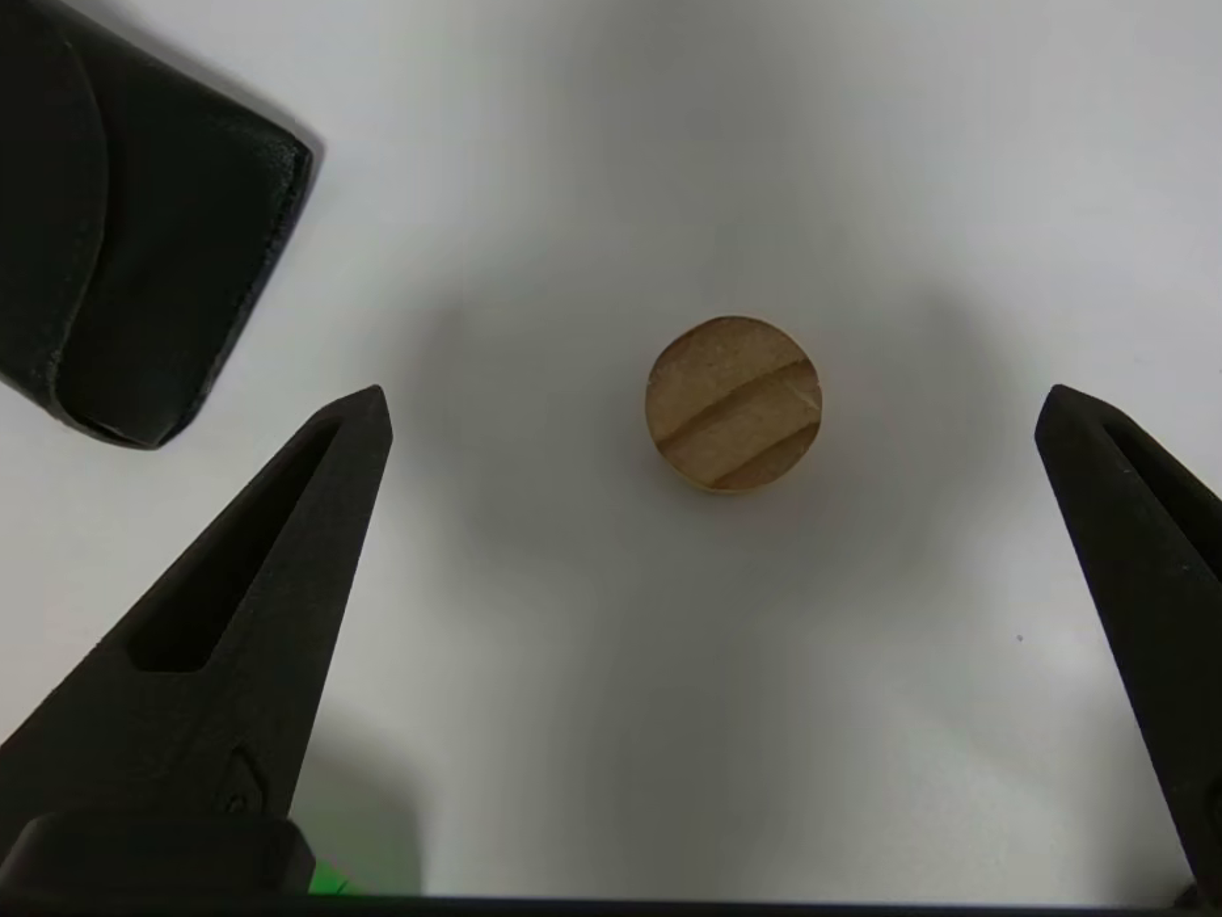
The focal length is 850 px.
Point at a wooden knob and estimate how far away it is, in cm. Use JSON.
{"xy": [732, 403], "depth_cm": 16.3}
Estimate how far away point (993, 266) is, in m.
0.183
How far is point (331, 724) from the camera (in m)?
0.179
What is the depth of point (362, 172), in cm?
19.3
